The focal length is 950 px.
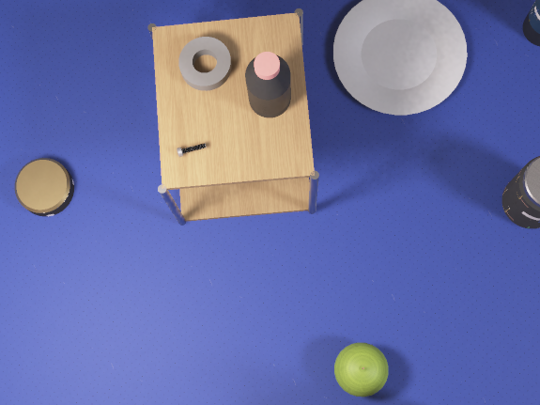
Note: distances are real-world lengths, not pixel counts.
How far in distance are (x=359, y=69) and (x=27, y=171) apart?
20.63 inches

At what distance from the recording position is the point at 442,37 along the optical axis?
145.2 centimetres

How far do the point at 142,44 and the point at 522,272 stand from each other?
0.668 metres

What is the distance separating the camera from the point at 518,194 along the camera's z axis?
1302mm

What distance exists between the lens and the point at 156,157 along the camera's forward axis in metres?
1.435

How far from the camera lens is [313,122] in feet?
4.723

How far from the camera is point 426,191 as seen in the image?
4.633 feet

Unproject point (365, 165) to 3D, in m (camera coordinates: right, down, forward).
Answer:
(0.143, -0.055, 1.423)

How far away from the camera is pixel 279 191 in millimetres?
1409

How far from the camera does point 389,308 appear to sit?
54.21 inches

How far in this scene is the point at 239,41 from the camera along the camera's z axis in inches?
48.72

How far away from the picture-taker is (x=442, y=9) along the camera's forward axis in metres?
1.457

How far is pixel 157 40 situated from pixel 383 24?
39.7 centimetres

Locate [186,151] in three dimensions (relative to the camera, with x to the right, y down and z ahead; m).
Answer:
(-0.106, -0.065, 1.199)

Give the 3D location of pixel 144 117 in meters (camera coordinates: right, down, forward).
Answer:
(-0.194, -0.130, 1.449)
